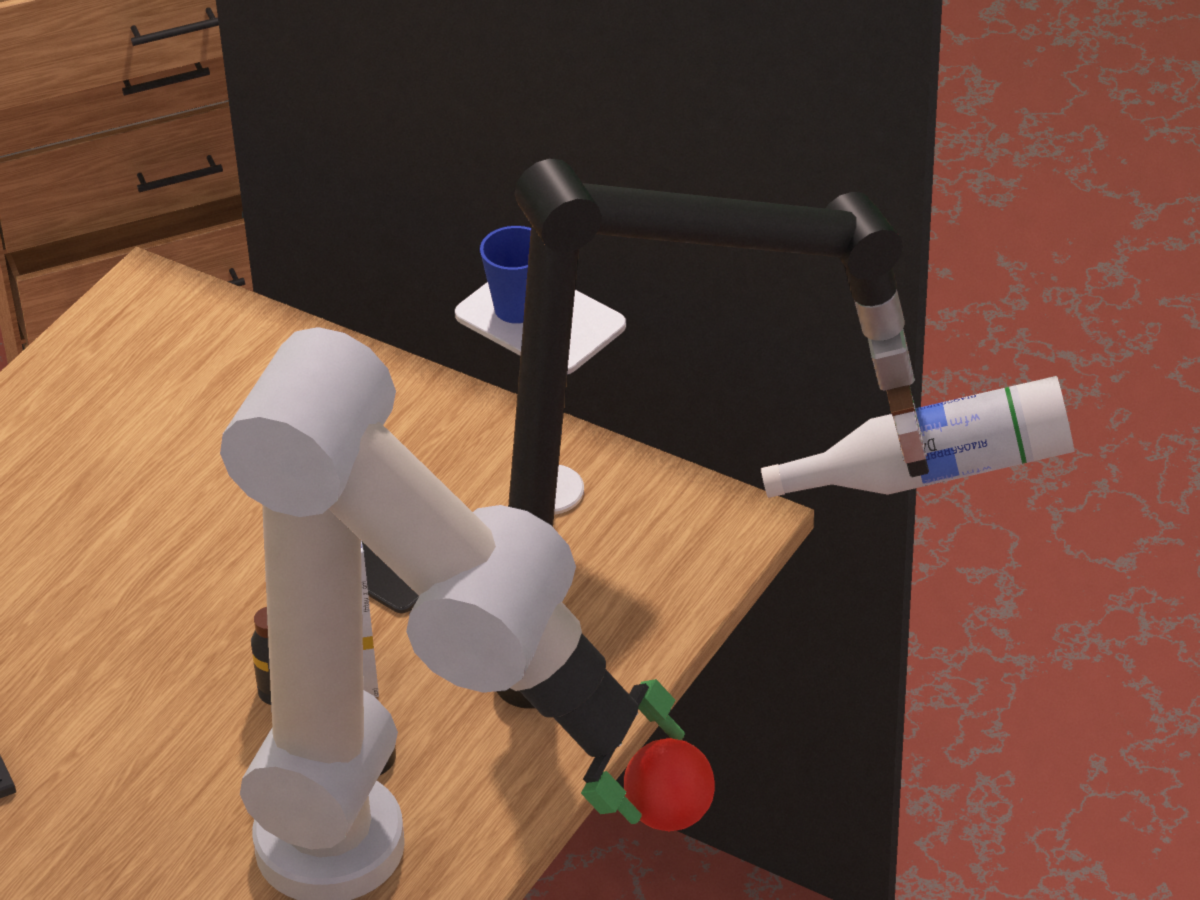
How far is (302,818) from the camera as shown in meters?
2.962

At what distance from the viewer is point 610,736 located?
9.123 feet

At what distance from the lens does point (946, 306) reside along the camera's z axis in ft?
16.338

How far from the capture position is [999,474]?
4708 millimetres

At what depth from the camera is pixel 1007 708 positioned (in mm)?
4379

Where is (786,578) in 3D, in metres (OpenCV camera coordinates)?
(0.216, 0.149, 3.812)

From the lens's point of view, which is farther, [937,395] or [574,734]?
[937,395]

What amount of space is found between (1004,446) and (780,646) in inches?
30.19

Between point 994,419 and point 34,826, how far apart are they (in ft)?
3.262

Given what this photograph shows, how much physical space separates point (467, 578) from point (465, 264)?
1134 mm

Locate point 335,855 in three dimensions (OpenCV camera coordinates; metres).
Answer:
(-0.243, 0.372, 3.024)

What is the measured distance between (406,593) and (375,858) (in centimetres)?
36.7

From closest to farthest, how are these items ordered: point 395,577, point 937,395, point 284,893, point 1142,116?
point 284,893 → point 395,577 → point 937,395 → point 1142,116

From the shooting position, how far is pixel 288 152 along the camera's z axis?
12.532 feet

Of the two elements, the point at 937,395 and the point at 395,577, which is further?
the point at 937,395

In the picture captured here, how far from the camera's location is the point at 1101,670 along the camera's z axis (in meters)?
4.424

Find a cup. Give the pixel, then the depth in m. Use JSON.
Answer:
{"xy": [507, 270], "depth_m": 3.189}

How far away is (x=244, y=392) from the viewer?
3.547m
